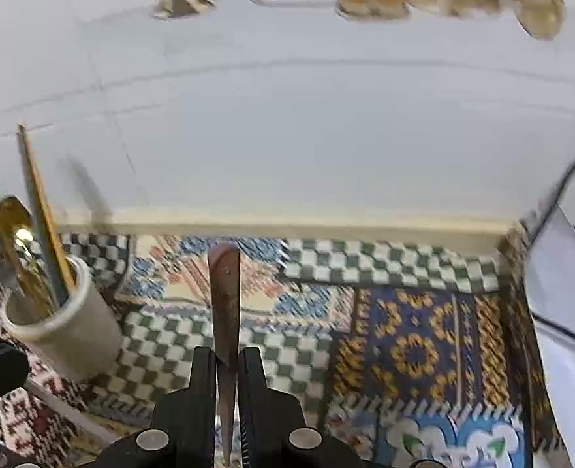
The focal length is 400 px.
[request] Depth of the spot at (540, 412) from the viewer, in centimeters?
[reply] Approximately 27.0 centimeters.
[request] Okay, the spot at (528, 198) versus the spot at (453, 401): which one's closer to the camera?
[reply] The spot at (453, 401).
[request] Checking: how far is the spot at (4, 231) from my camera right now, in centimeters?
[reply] Approximately 30.0 centimeters.
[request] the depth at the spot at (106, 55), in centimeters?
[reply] Approximately 30.6 centimeters.
